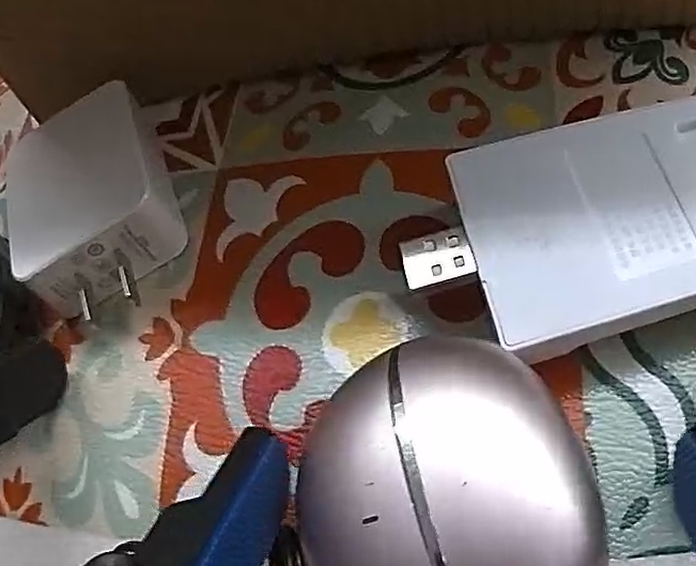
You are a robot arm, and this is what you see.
From this vantage point, how far off is the spot at pixel [246, 235], in cm? Reply in plain English.
Answer: From where the picture was taken, the spot at pixel [246, 235] is about 17 centimeters away.
Identify the one closer to the camera: the spot at pixel [291, 137] or the spot at pixel [632, 565]. Reply in plain English.
Answer: Of the spot at pixel [291, 137] and the spot at pixel [632, 565], the lower depth value goes to the spot at pixel [632, 565].
Farther one, the spot at pixel [231, 434] or the spot at pixel [464, 391]? Reply in plain English.
Answer: Of the spot at pixel [231, 434] and the spot at pixel [464, 391], the one with the larger depth is the spot at pixel [231, 434].
What's the range from the camera to the spot at pixel [664, 214], in cm? Reply in plain English.
Answer: Measured from the camera, the spot at pixel [664, 214] is 12 centimeters away.
